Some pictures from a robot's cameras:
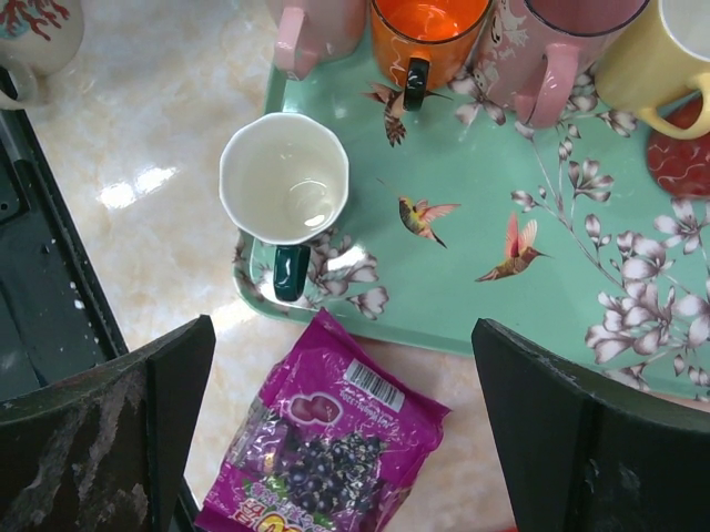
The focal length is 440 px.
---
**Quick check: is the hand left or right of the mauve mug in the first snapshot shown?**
Left.

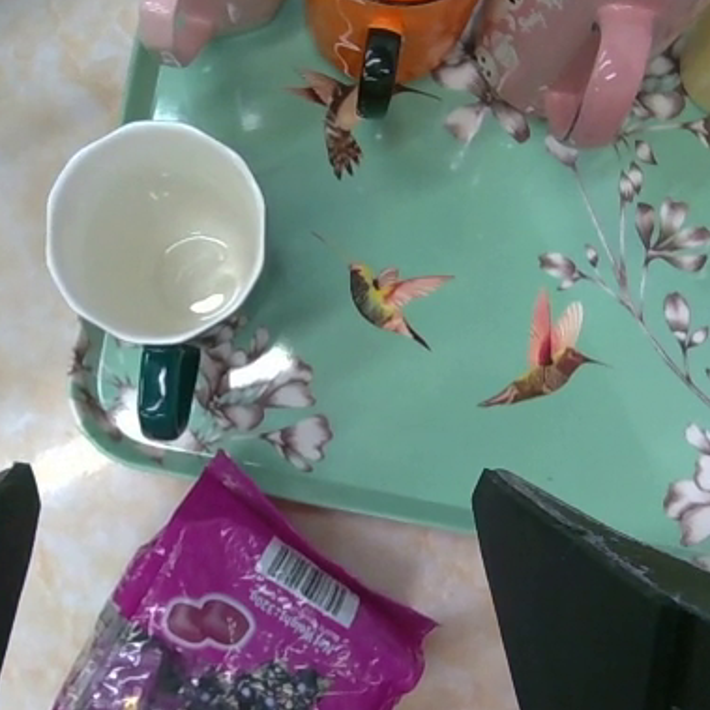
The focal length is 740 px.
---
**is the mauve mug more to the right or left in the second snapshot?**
Right.

